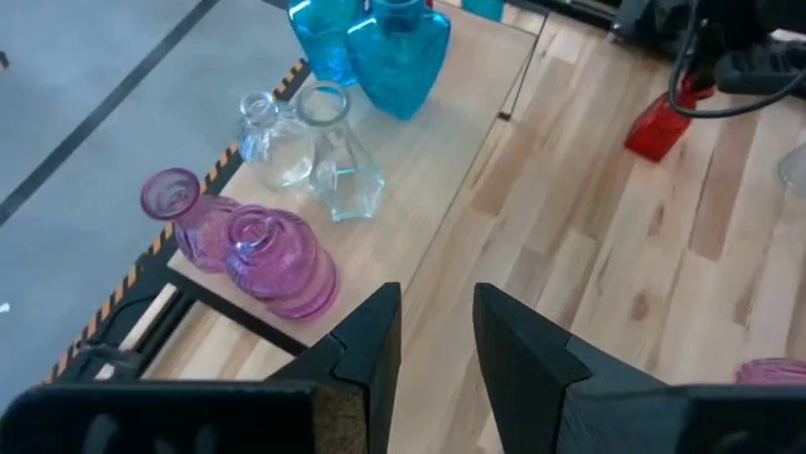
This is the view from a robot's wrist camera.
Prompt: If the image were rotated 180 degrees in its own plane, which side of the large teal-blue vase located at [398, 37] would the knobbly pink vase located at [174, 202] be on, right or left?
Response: Right.

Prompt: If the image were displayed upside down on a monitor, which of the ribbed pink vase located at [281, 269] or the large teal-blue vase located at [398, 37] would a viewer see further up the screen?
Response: The ribbed pink vase.

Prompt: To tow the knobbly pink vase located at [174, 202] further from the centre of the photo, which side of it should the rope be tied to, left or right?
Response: Left.

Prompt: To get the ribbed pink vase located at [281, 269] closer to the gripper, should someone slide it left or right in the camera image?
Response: Right.

